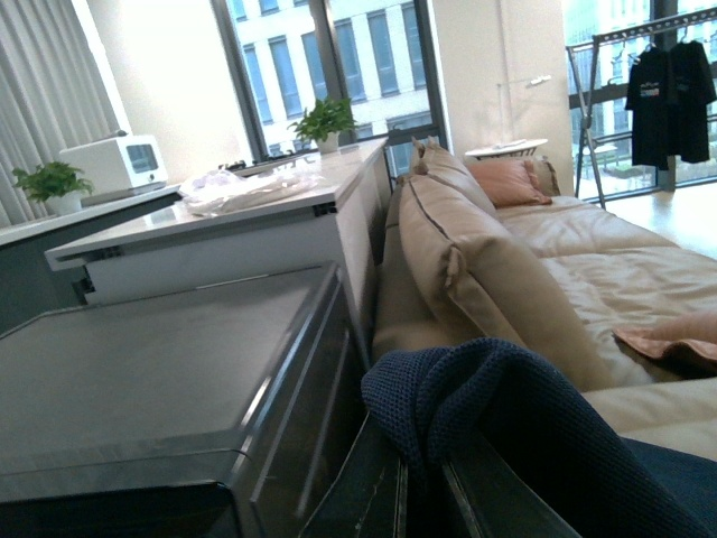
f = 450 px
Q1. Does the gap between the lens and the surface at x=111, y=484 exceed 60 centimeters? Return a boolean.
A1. False

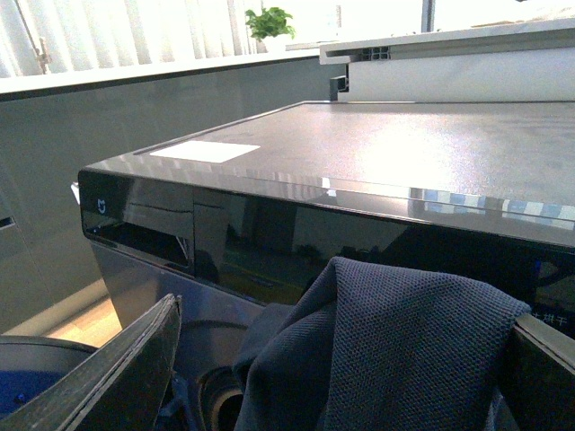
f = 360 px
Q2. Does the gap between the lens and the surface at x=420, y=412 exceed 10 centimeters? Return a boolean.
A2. False

